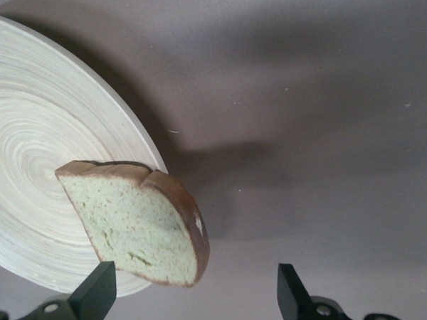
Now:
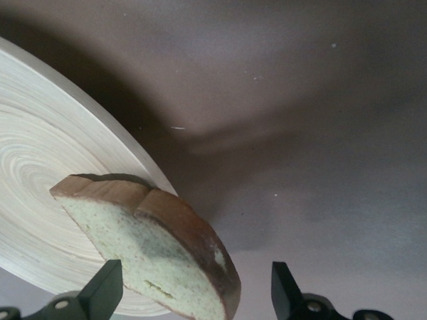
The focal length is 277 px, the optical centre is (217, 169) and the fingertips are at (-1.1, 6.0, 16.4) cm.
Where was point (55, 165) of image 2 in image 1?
[61, 151]
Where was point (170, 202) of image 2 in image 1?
[168, 179]
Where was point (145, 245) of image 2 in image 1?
[141, 214]
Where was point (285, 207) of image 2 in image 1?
[245, 201]
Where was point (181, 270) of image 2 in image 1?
[167, 233]
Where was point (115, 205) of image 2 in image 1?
[125, 179]
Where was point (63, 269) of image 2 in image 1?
[37, 252]
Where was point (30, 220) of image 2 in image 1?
[16, 202]
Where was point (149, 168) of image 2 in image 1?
[154, 154]
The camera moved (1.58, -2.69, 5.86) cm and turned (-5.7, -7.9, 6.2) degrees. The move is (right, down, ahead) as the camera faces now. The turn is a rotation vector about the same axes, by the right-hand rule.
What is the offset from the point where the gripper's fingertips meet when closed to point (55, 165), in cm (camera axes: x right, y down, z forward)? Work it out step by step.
In image 1: (61, 151)
Lens distortion: small
Without the rotation = (61, 151) rotated by (5.7, 7.9, -6.2) degrees = (105, 139)
Shift in x = 105 − 55 = 50 px
Pixels from centre = 105 − 217 = -112 px
Depth = (focal length × move right − pixels from centre × move ahead) ÷ shift = (277 × 1.58 − (-112) × 5.86) ÷ 50 = (437.66 − (-656.32)) ÷ 50 = 1093.98 ÷ 50 = 21.9 cm
Right of the camera ≈ -13.0 cm
Down from the camera ≈ -0.3 cm
From the fingertips = (right, down, depth) − fingertips = (-13.0, -0.3, 21.9) − (-1.1, 6.0, 16.4) = (-11.9, -6.3, 5.5) cm
If I closed now, would that point be between the fingertips? no
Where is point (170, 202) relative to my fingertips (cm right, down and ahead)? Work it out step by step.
In image 1: (168, 179)
Lens distortion: small
Without the rotation = (168, 179) rotated by (5.7, 7.9, -6.2) degrees = (206, 155)
Shift in y = 155 − 202 = -47 px
Pixels from centre = 155 − 169 = -14 px
Depth = (focal length × move down − pixels from centre × move ahead) ÷ shift = (277 × (-2.69) − (-14) × 5.86) ÷ (-47) = (-745.13 − (-82.04)) ÷ (-47) = -663.09 ÷ (-47) = 14.1 cm
Right of the camera = (x − centre x) × depth ÷ focal length = (170 − 217) × 14.1 ÷ 277 = -2.4 cm
Down from the camera = (y − centre y) × depth ÷ focal length = (202 − 169) × 14.1 ÷ 277 = 1.7 cm
From the fingertips = (right, down, depth) − fingertips = (-2.4, 1.7, 14.1) − (-1.1, 6.0, 16.4) = (-1.3, -4.3, -2.3) cm
If I closed now, would that point be between the fingertips? no
